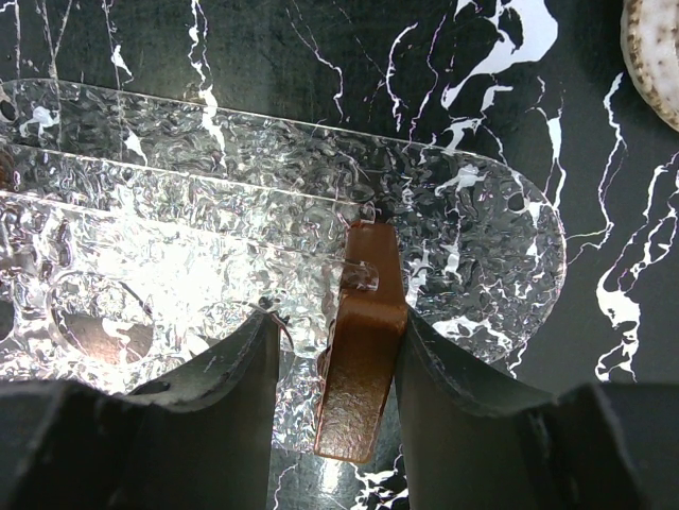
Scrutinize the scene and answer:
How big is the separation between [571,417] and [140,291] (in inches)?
8.36

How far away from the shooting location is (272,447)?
0.168 feet

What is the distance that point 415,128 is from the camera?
0.576 ft

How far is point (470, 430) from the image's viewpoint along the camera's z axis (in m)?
0.032

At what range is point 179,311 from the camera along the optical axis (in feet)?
0.693

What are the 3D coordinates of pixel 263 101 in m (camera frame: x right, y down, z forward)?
(-0.034, -0.067, 0.176)

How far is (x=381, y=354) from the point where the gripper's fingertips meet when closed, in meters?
0.056

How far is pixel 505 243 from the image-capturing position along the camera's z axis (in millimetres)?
192

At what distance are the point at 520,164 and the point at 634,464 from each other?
0.167 metres

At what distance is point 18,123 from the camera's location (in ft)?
0.613

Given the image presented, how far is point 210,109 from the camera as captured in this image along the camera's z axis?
0.584ft

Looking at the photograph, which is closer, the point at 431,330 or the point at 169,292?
the point at 431,330

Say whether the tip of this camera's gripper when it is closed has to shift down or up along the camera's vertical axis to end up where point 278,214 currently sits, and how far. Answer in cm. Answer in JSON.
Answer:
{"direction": "up", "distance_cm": 4.0}

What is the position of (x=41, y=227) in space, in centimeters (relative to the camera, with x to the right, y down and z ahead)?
(-14.3, -1.5, 19.4)

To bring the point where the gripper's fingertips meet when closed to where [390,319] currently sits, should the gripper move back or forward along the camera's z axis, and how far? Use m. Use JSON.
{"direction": "back", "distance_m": 0.034}

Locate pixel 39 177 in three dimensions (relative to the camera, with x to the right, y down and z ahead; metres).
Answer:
(-0.141, -0.038, 0.191)

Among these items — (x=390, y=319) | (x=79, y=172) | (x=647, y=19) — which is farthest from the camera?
(x=79, y=172)

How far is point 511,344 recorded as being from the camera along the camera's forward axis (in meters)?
0.215

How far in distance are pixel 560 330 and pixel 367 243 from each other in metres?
0.123

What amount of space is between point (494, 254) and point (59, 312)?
226mm

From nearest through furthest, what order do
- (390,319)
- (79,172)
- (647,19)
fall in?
(390,319), (647,19), (79,172)

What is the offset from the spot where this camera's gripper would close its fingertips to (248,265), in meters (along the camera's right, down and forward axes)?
(-0.044, -0.017, 0.050)

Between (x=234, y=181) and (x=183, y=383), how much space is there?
0.124m

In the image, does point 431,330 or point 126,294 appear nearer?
point 431,330

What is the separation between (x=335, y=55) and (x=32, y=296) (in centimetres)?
19.5

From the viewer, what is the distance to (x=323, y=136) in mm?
179

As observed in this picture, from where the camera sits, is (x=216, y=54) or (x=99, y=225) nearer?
(x=216, y=54)
